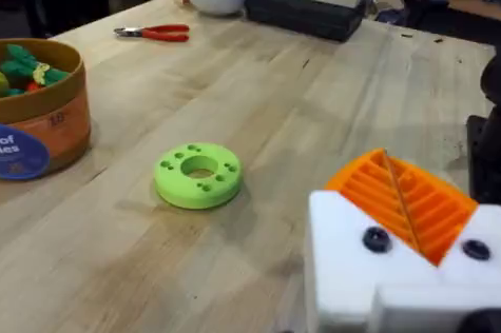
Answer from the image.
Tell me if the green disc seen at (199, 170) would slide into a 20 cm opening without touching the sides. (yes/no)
Yes

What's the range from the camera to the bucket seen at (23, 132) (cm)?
35 cm

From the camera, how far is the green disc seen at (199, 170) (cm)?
42 cm

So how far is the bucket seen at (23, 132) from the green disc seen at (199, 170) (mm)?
163 mm

